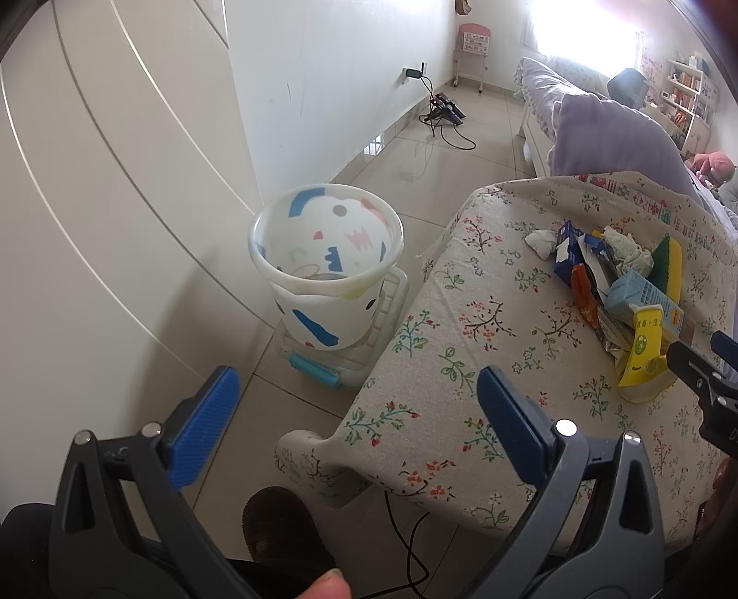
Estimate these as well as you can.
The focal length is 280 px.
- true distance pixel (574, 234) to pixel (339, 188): 0.322 m
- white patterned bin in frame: Yes
